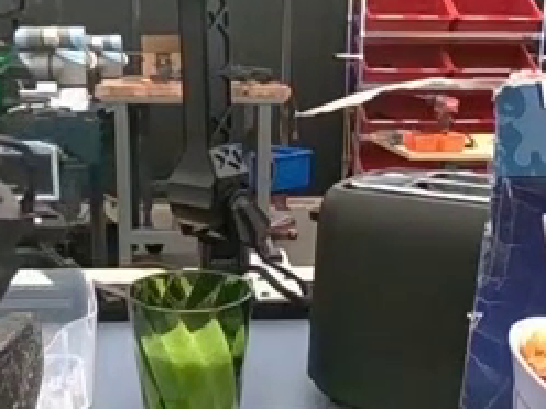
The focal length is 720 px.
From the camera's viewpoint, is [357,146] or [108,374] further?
[357,146]

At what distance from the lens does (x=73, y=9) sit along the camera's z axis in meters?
3.623

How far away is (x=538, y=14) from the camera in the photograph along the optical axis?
3.769 m

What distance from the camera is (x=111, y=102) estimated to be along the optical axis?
7.788 ft

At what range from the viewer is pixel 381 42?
3.804m

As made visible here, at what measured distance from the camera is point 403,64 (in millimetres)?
3826

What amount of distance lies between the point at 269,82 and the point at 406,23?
1375mm

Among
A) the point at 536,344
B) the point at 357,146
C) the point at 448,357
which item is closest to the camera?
the point at 536,344

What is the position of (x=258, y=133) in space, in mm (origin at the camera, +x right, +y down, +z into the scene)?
(-61, -275, 2768)

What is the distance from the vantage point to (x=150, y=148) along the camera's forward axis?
115.86 inches

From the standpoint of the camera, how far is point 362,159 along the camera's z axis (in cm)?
362.4

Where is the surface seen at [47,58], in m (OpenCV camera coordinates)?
(-0.740, -0.478, 2.295)

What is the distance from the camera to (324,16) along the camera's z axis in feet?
13.202

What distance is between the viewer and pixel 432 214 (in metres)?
0.483

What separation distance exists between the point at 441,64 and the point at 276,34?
95.5cm

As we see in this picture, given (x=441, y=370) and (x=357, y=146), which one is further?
(x=357, y=146)

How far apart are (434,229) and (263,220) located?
0.920ft

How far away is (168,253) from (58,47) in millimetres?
1028

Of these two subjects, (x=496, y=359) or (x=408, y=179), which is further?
(x=408, y=179)

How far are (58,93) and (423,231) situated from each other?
2029mm

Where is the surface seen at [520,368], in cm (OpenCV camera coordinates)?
(12.0, 8.0, 35.5)

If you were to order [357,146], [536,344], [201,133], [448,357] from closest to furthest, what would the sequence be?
1. [536,344]
2. [448,357]
3. [201,133]
4. [357,146]

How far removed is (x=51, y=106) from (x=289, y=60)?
1944 millimetres
